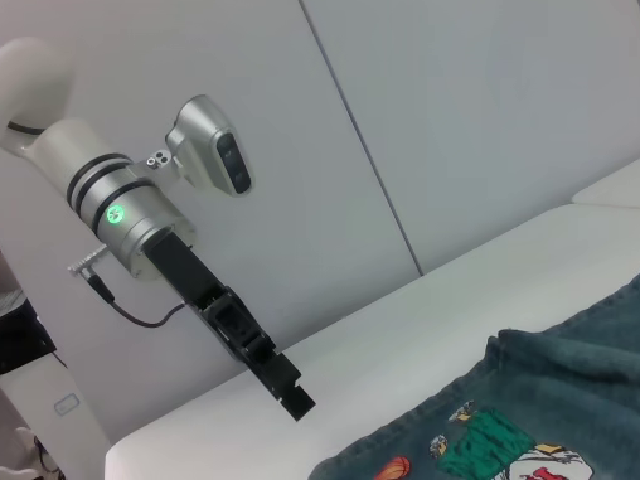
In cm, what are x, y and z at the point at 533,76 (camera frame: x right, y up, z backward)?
(25.6, 19.7, -90.4)

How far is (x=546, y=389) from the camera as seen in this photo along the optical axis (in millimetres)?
499

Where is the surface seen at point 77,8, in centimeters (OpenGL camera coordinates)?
(-24.1, 23.2, -77.4)

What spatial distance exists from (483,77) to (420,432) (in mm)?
498

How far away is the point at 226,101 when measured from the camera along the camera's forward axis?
822mm

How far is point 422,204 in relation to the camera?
893mm

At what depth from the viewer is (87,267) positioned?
0.809m

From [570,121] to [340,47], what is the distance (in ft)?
0.994

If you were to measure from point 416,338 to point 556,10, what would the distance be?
0.452m

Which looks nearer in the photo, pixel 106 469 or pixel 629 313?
pixel 629 313

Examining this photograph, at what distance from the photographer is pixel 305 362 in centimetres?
79.2

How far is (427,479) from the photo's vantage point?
1.571 ft

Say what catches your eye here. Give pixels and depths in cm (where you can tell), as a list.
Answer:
- white stand [32, 421]
- pale wall [449, 78]: 87.9 cm

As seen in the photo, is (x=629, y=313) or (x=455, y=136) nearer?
(x=629, y=313)

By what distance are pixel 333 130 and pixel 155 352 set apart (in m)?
0.312

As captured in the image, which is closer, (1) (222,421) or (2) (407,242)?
(1) (222,421)

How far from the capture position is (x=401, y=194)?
0.885m

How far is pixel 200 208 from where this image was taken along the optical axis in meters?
0.832
